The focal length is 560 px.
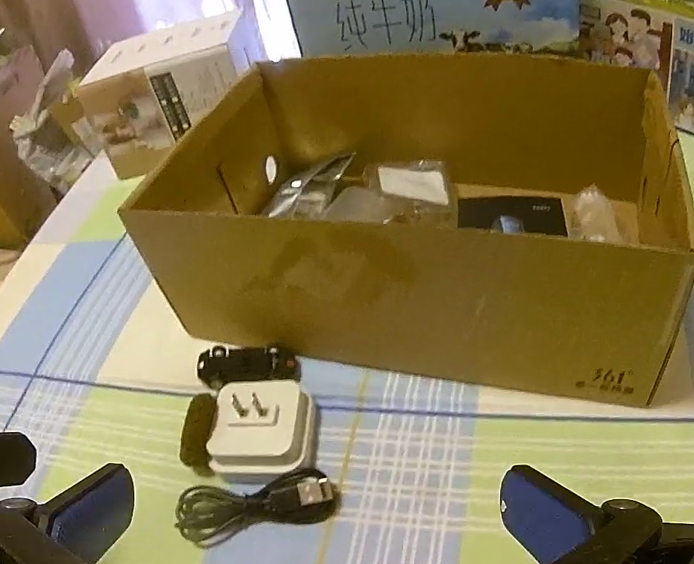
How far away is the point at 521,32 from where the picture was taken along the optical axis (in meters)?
0.475

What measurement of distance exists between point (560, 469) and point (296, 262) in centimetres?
19.0

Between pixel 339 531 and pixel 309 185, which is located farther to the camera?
pixel 309 185

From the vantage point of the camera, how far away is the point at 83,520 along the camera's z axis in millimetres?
91

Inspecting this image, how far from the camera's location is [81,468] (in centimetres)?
34.8

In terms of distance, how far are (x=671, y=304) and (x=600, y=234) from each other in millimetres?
145

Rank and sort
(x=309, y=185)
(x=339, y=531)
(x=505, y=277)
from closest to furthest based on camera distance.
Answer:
(x=505, y=277)
(x=339, y=531)
(x=309, y=185)

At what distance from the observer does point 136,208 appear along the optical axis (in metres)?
0.345

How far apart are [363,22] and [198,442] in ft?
1.271

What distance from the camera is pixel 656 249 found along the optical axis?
225 millimetres

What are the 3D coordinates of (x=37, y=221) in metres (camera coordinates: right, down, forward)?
(-0.719, -0.156, 1.175)

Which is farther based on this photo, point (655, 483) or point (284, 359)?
point (284, 359)

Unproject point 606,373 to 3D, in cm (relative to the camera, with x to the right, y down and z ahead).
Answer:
(14.8, 4.9, 29.3)

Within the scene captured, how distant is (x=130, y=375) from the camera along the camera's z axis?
0.404m

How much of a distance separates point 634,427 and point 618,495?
47mm

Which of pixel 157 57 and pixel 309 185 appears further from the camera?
pixel 157 57

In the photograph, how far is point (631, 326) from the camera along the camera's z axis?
262 millimetres

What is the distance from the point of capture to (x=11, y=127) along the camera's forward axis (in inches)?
39.91

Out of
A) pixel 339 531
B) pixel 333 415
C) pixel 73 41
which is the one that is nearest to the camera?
pixel 339 531

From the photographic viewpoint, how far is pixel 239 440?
1.039 ft

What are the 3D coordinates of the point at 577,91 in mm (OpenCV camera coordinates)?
(174, -146, 385)

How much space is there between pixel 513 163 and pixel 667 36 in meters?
0.224
